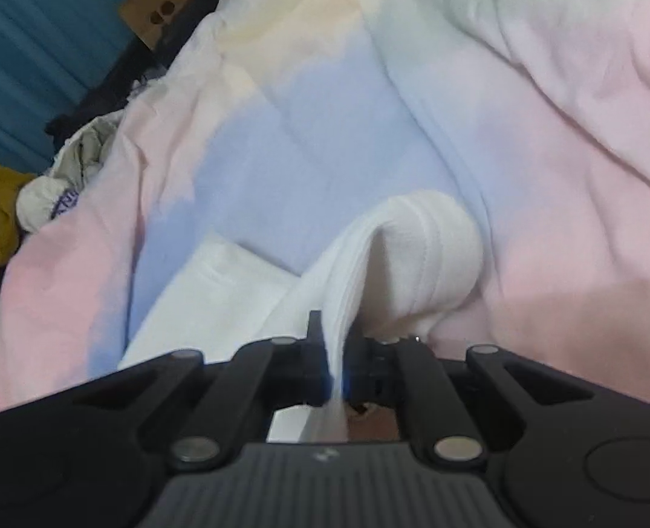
Comparing the paper bag at <158, 2> with the white garment at <418, 255>, the nearer to the camera is the white garment.
Comparing the surface at <55, 22> with the pastel duvet at <592, 109>, the nearer to the camera is the pastel duvet at <592, 109>.
Comparing the surface at <265, 75> with the surface at <590, 254>, the nearer to the camera is the surface at <590, 254>.
Comparing the surface at <551, 39> with the surface at <390, 311>, the nearer to the camera is the surface at <390, 311>.
Comparing the surface at <228, 143> with the surface at <45, 86>, the nearer to the camera is the surface at <228, 143>.
